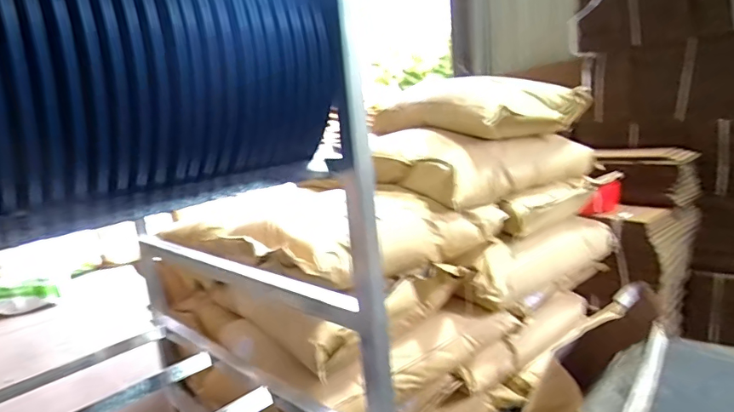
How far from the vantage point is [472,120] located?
1.271m

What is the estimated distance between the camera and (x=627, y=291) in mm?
970

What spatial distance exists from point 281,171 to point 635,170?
1.275 metres

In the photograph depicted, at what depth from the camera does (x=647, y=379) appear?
0.805 metres

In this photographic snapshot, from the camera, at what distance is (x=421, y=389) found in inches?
44.98

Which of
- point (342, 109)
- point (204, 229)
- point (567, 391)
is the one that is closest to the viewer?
point (342, 109)

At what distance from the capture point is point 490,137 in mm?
1270

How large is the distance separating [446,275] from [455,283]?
39 mm

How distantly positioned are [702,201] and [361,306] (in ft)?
4.792

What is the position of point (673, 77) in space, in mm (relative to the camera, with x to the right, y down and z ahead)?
(1013, -423, 1591)

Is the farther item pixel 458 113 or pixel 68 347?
pixel 68 347

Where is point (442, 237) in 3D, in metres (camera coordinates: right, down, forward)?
(0.183, 0.077, 1.168)

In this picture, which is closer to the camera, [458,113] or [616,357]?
[616,357]

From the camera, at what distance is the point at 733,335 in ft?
5.704

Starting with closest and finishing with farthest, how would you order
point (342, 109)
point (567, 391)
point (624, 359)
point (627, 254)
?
point (342, 109) → point (567, 391) → point (624, 359) → point (627, 254)

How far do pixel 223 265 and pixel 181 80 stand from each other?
1.246 ft

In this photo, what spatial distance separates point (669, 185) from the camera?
1515 mm

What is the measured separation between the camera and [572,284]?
4.970 feet

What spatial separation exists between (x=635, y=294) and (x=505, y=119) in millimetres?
506

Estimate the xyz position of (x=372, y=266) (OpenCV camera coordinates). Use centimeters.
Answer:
(0.7, 7.7, 60.9)

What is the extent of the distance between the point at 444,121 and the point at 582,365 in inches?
28.45

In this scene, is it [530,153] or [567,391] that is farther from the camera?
[530,153]

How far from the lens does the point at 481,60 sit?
2.723 metres
